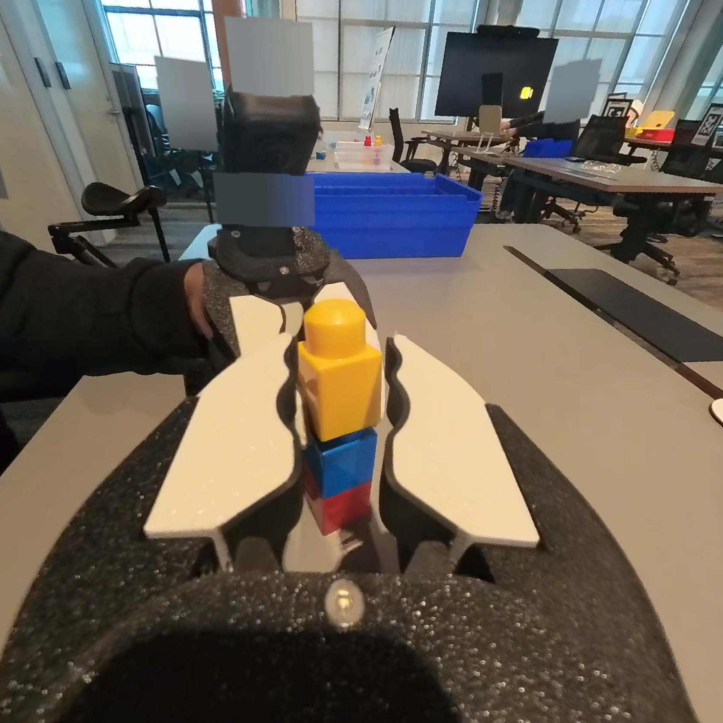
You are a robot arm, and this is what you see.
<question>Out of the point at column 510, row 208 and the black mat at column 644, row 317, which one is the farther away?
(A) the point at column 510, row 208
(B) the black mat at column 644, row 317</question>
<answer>A</answer>
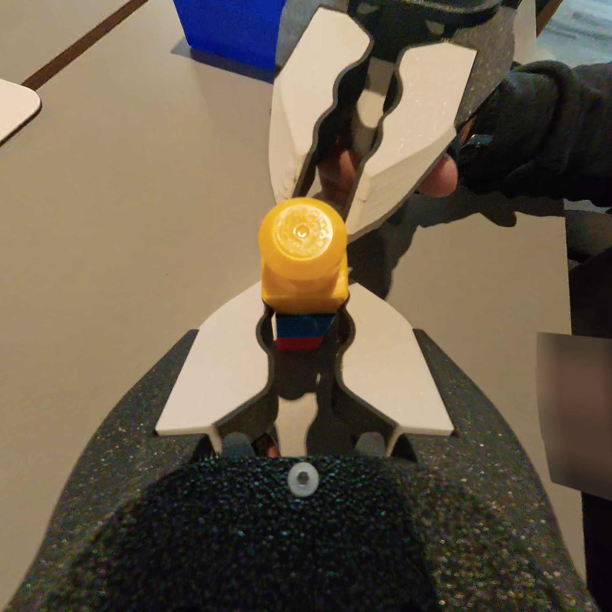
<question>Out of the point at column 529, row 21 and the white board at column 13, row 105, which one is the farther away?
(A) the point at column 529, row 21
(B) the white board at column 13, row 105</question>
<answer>A</answer>
